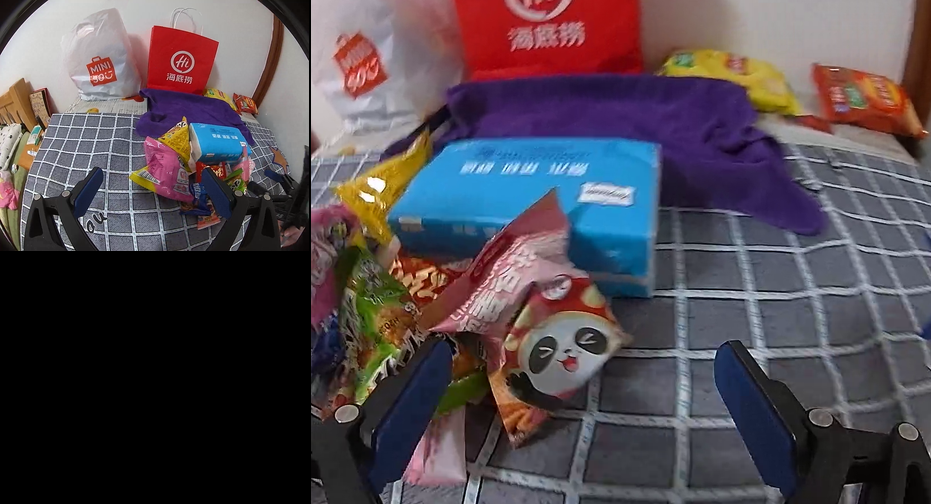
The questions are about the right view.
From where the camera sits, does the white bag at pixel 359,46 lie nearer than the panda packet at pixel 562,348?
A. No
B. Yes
A
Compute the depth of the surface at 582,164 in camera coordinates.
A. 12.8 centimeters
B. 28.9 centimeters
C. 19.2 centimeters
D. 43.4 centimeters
C
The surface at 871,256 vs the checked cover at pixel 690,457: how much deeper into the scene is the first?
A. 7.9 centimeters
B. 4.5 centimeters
A
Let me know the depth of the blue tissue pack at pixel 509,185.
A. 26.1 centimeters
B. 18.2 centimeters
B
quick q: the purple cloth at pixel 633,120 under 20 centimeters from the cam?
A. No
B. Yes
A
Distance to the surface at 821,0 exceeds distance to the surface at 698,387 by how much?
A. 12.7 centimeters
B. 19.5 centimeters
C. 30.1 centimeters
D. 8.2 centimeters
B
